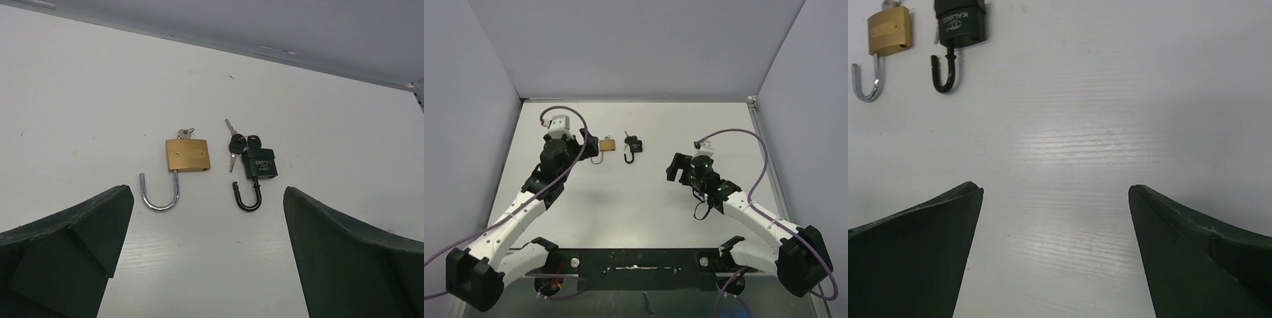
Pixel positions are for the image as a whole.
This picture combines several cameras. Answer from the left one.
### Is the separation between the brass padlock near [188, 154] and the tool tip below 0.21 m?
No

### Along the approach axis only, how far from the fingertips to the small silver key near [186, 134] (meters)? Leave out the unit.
0.228

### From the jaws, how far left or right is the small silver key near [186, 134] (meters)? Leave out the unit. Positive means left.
0.046

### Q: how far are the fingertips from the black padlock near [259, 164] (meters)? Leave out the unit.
0.289

